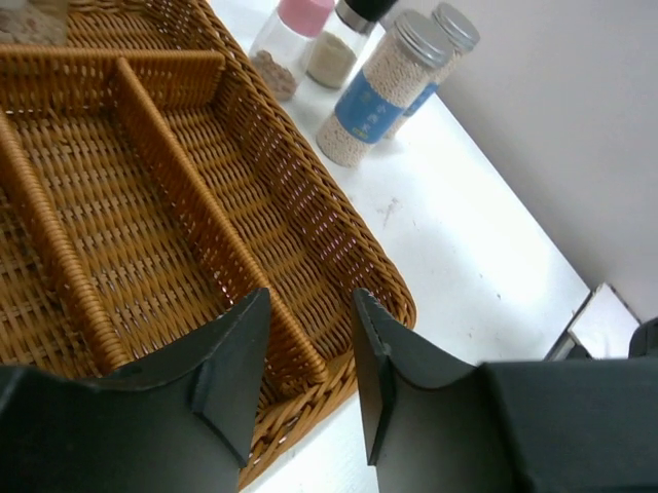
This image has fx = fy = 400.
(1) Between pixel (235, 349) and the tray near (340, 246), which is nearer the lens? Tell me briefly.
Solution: The closer one is pixel (235, 349).
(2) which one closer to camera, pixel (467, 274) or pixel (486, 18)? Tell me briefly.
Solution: Pixel (467, 274) is closer.
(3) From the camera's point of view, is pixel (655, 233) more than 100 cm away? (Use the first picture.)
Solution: No
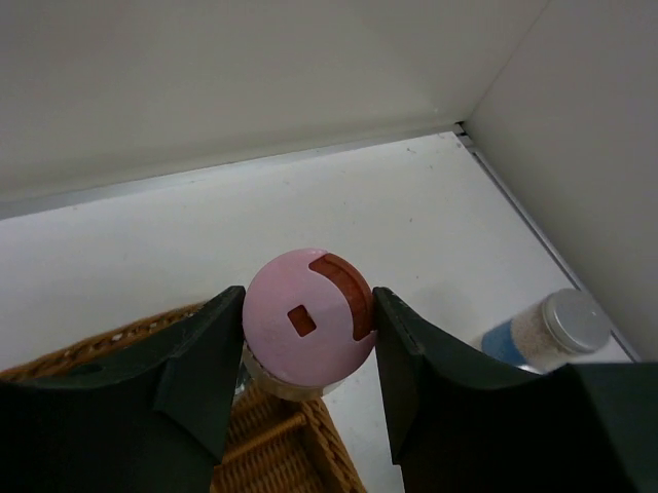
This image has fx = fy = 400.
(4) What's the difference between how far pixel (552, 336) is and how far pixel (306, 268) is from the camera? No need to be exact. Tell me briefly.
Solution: By about 20 cm.
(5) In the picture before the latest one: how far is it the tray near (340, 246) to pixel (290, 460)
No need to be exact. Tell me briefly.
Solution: I'd say 15 cm.
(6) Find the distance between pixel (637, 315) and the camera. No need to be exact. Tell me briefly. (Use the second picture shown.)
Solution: Approximately 56 cm.
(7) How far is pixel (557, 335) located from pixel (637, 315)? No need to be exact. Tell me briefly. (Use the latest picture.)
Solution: Best guess: 33 cm.
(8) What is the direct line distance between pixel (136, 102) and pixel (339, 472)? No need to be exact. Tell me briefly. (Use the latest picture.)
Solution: About 40 cm, straight-line.
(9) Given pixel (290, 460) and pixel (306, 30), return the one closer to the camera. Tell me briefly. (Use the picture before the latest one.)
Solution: Pixel (290, 460), by the look of it.
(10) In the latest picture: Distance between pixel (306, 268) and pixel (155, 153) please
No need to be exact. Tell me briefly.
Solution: Straight line: 41 cm.
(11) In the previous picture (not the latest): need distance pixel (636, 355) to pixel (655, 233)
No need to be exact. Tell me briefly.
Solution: Somewhere around 32 cm.
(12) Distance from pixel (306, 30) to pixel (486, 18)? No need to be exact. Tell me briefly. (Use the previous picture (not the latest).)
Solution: Best guess: 42 cm.
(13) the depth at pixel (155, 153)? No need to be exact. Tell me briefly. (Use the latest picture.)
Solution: Approximately 48 cm.
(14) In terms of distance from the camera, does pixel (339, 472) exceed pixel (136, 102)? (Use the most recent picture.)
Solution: No
